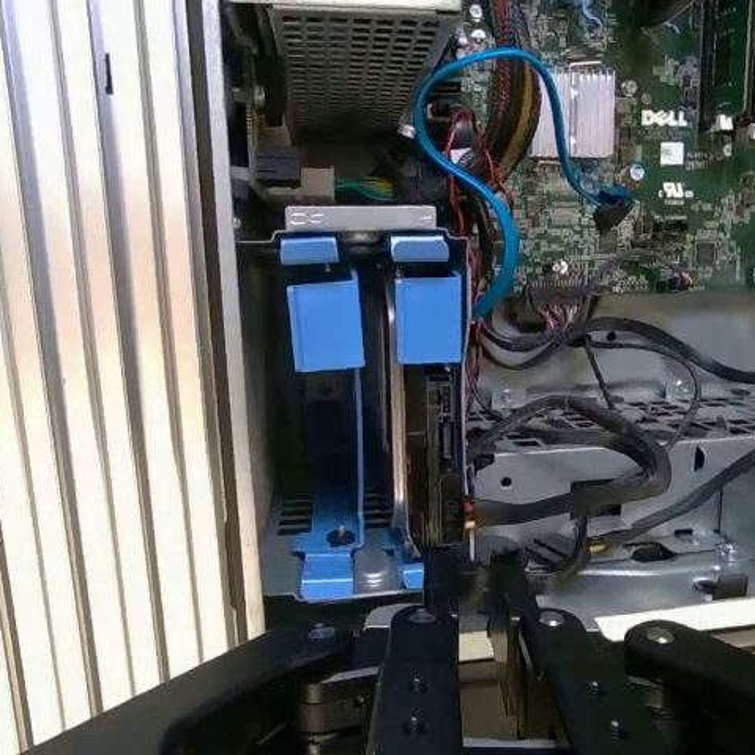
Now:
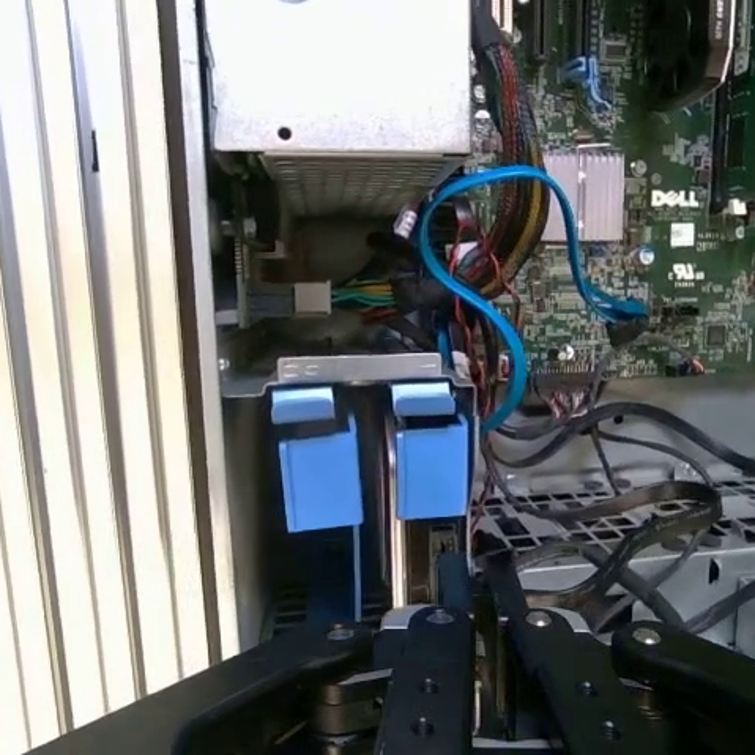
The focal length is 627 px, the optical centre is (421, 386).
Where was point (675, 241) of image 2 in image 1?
[665, 160]
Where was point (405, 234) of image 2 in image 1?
[407, 134]
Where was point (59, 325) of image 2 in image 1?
[76, 238]
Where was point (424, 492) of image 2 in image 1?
[421, 335]
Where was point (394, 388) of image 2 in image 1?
[393, 239]
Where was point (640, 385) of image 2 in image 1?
[632, 303]
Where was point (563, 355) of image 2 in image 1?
[557, 268]
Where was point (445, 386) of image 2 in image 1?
[440, 238]
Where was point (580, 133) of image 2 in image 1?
[573, 52]
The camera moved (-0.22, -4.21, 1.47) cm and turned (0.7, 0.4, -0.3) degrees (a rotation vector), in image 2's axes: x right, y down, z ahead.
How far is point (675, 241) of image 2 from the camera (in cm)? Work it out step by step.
In image 1: (665, 160)
Lens distortion: small
Without the rotation = (665, 160) rotated by (-0.7, -0.4, 0.3) degrees = (660, 170)
Shift in y = 170 - 241 = -71 px
Pixels from centre = 170 - 386 = -216 px
Depth = (focal length × move down - pixels from centre × move ahead) / shift = (627 × (-4.21) - (-216) × 1.47) / (-71) = (-2639.67 - (-317.52)) / (-71) = -2322.15 / (-71) = 32.7 cm
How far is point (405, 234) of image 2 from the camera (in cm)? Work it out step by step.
In image 1: (407, 134)
Lens distortion: small
Without the rotation = (407, 134) rotated by (-0.7, -0.4, 0.3) degrees = (404, 143)
Shift in y = 143 - 234 = -91 px
Pixels from centre = 143 - 386 = -243 px
Depth = (focal length × move down - pixels from centre × move ahead) / shift = (627 × (-4.21) - (-243) × 1.47) / (-91) = (-2639.67 - (-357.21)) / (-91) = -2282.46 / (-91) = 25.1 cm
